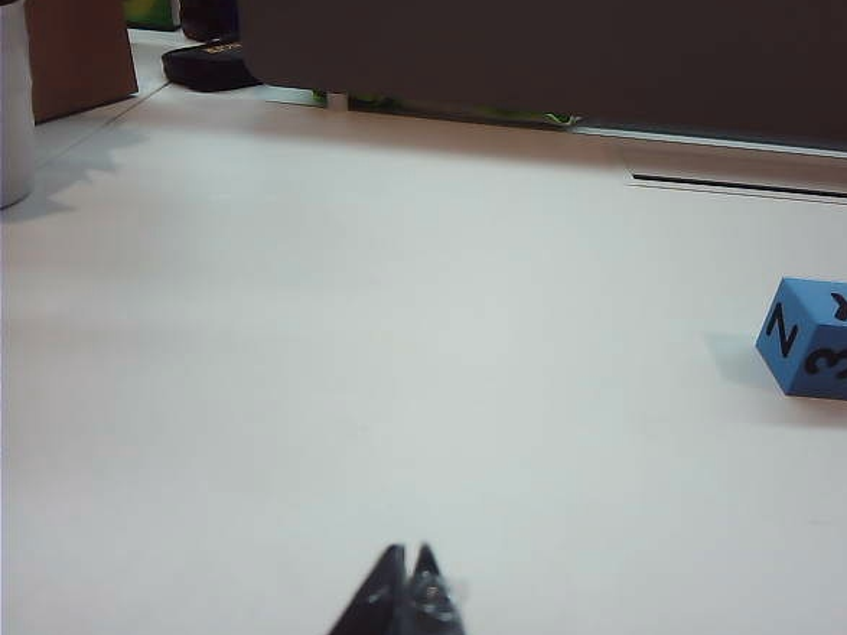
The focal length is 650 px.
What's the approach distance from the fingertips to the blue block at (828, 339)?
24.1 cm.

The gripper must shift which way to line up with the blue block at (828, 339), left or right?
Right.

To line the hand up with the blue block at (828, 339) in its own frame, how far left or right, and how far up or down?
Right: 19.9 cm, then down: 10.8 cm.

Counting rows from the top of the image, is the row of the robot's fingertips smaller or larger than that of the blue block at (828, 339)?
Larger.

